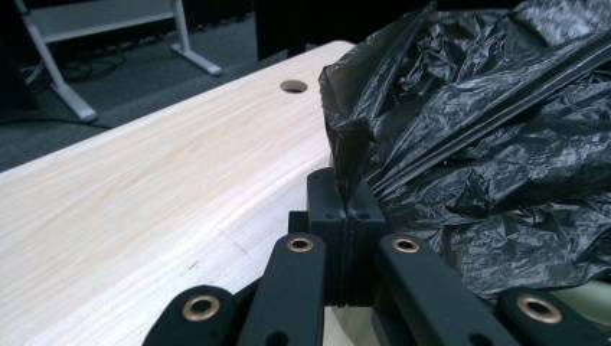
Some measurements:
- lens-to-spot at (447, 140) distance: 5.7 inches
- depth of the spot at (65, 46): 73.2 inches
- depth to the spot at (362, 154): 3.7 inches
